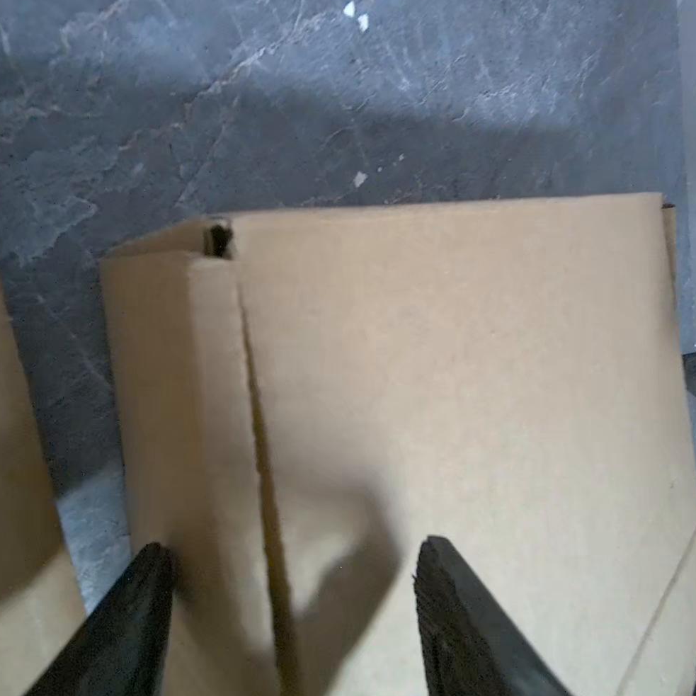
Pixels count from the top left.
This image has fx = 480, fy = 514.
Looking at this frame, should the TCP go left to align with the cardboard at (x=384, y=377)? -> Nope.
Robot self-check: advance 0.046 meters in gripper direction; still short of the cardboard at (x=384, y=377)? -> Nope.
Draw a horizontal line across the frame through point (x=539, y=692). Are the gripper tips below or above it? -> Above.
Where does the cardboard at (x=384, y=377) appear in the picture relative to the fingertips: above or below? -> Above.
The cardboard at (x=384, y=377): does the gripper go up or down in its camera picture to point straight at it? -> Up.
